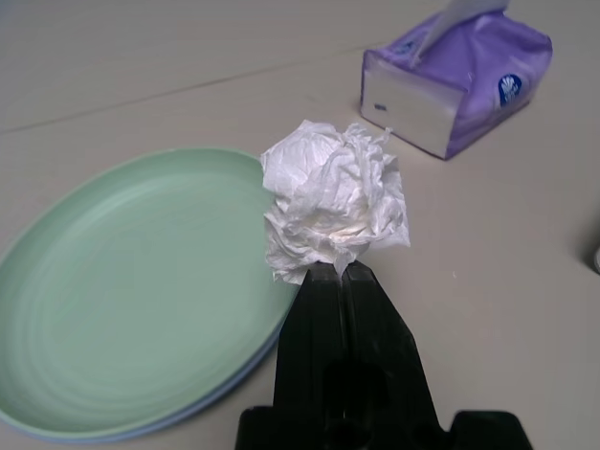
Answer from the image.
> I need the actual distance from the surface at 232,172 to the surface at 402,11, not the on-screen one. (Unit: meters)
about 0.38 metres
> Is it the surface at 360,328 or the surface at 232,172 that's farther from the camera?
the surface at 232,172
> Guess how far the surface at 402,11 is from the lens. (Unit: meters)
about 0.49 metres
